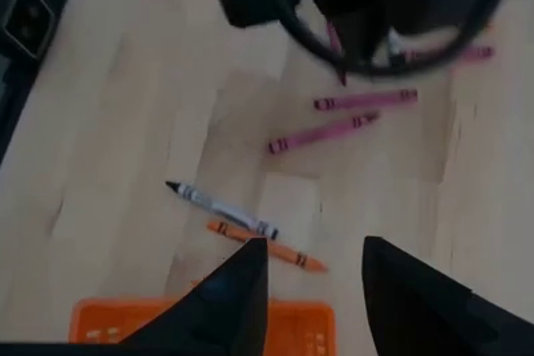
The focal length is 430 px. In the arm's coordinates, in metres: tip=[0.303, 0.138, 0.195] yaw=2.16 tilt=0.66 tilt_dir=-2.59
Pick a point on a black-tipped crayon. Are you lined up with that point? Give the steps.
Black-tipped crayon: at (221, 210)
Spot straight below the gripper: (278, 292)
Gap right in the picture ≈ -0.043 m
Gap up in the picture ≈ 0.059 m
Picture right, in the arm's axes = (cos(yaw), sin(yaw)) = (cos(2.16), sin(2.16)) = (-0.556, 0.831)
Picture up, in the arm's axes = (-sin(yaw), cos(yaw)) = (-0.831, -0.556)
Move = gap right × picture right + gap up × picture up = -0.043 × (-0.556, 0.831) + 0.059 × (-0.831, -0.556) = (-0.025, -0.069) m
New position = tip + move = (0.303, 0.138) + (-0.025, -0.069) = (0.278, 0.069) m
Distance to move = √((-0.025)² + (-0.069)²) = 0.073 m
Lined up (within 0.02 m)? 0.073 ≥ 0.02, so no
